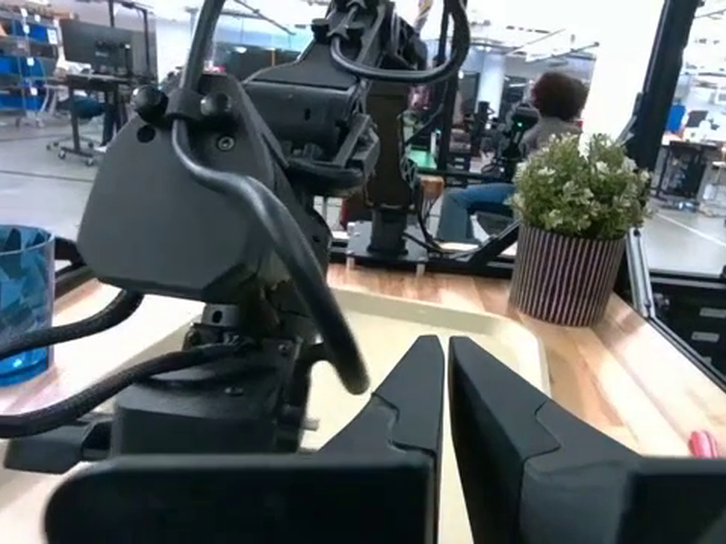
> From the camera, how far is the spot at (380, 289)? In cm, please.
66.3 centimetres.
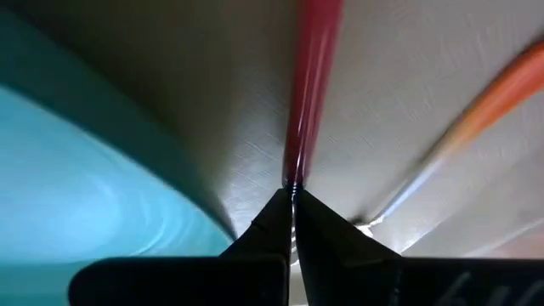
> From the camera, how far is the spot at (452, 108)? In cm, please.
10.4 centimetres.
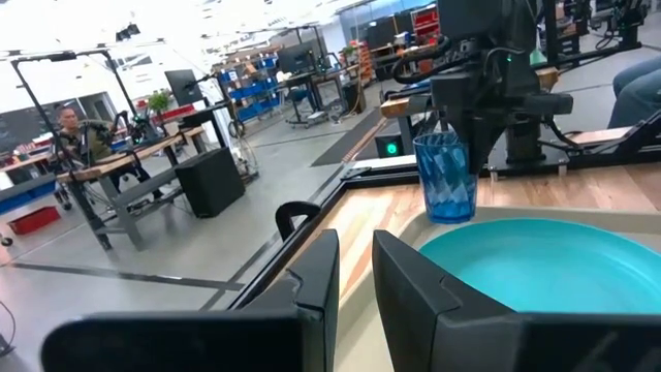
> From the camera, how far is the spot at (208, 251)? In cm, please.
245.9 centimetres.
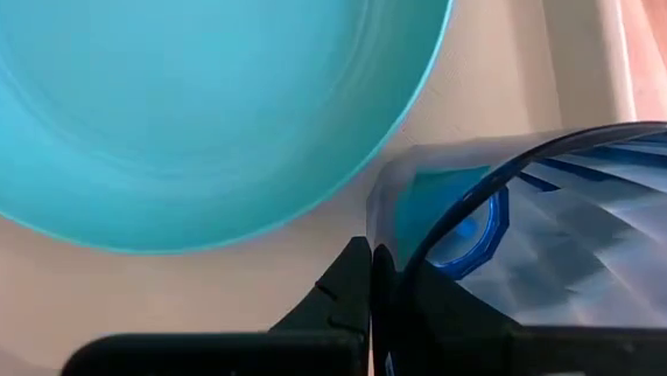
> From the camera, how far is the spot at (0, 361)? In cm, please.
20.1 centimetres.
